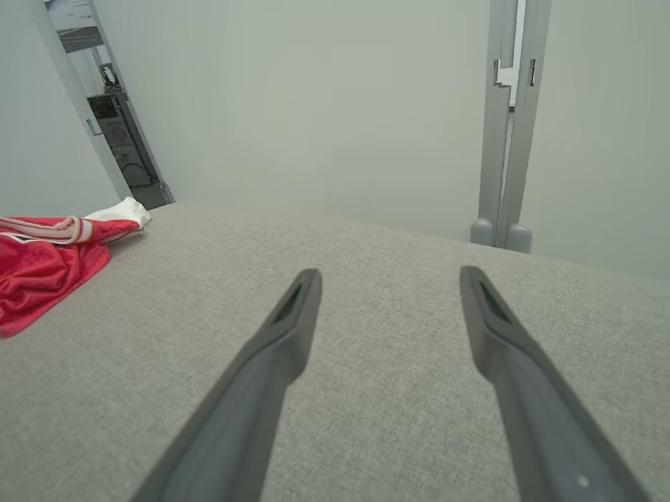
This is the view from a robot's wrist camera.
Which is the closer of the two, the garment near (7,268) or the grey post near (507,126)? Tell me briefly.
The garment, I think.

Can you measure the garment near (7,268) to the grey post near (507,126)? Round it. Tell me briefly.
About 0.64 m.

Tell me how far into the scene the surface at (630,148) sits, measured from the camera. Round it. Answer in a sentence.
It's 0.43 m away.

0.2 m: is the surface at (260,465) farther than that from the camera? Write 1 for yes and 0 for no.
0

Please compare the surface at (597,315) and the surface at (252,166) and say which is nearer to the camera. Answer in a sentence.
That's the surface at (597,315).

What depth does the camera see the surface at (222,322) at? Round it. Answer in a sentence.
The camera is 0.26 m from the surface at (222,322).

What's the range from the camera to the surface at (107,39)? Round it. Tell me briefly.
About 0.95 m.

